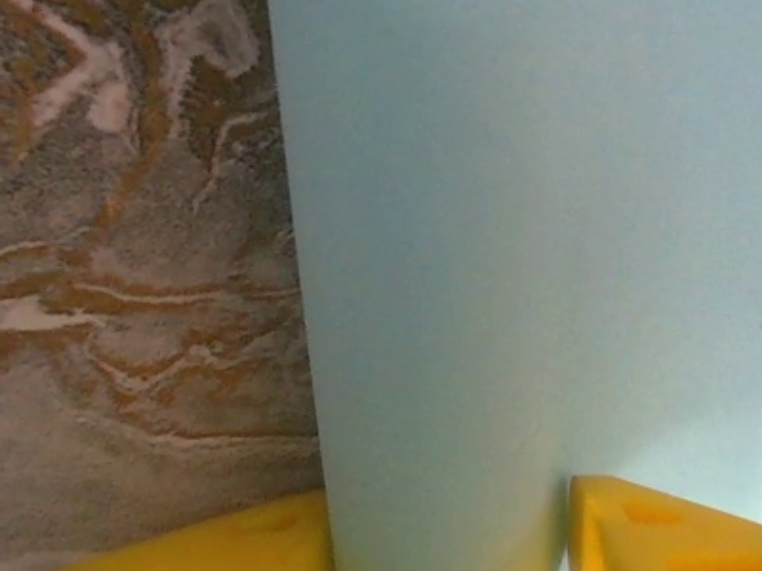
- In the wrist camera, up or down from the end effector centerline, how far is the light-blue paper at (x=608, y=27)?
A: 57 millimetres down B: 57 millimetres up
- B
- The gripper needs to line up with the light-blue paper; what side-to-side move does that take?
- 16 millimetres right
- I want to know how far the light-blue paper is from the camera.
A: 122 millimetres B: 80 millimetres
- B
